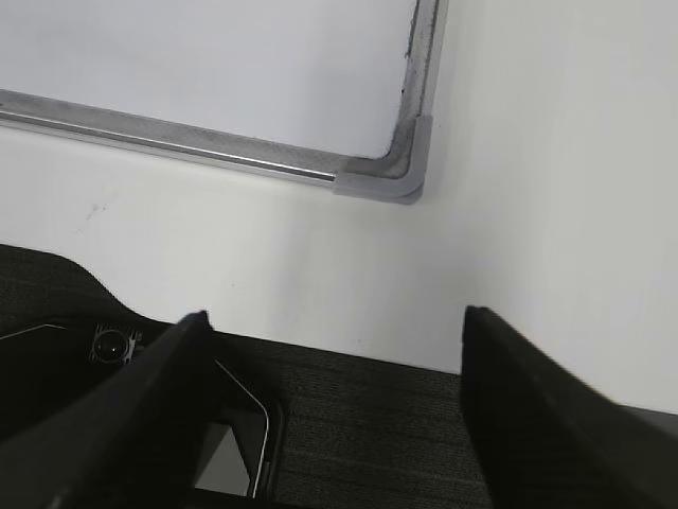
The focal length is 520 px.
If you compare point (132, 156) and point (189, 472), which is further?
point (132, 156)

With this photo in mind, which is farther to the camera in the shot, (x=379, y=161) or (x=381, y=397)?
(x=381, y=397)

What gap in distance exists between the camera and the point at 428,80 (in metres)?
0.30

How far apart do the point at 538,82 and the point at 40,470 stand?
12.00 inches

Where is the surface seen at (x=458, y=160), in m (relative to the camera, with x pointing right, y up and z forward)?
(0.065, 0.042, 0.292)

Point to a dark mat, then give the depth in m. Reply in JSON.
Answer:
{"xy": [360, 424], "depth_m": 0.989}

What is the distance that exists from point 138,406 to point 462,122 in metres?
0.25

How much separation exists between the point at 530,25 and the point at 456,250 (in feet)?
0.46

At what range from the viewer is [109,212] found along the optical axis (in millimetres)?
274

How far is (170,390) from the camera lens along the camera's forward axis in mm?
92

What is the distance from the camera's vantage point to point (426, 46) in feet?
0.98

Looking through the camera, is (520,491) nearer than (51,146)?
Yes

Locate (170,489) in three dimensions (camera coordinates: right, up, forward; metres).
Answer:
(-0.030, -0.045, 0.093)

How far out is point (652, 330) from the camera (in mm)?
285

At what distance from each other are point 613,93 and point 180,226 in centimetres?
25.6

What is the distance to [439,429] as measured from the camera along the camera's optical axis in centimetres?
99.8

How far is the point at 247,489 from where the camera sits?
88.9cm

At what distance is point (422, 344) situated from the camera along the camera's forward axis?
27.6cm
